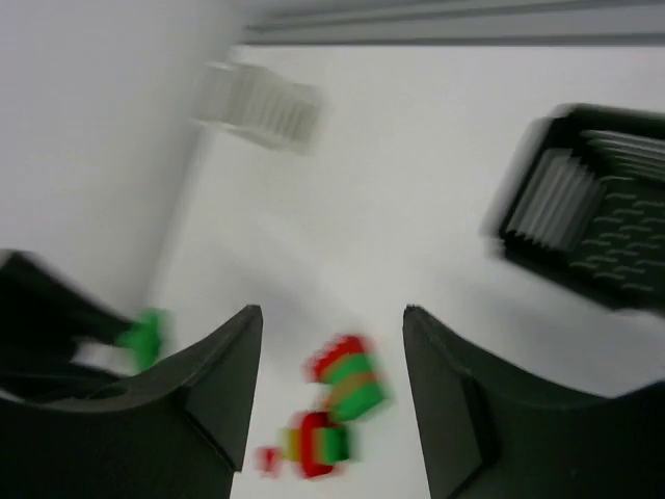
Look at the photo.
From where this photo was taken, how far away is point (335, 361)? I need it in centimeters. 40
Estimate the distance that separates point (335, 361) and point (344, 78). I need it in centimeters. 35
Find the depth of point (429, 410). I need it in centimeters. 11
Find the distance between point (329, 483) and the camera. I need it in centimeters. 42
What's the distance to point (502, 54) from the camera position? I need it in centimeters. 36
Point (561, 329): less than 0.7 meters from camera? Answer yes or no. Yes
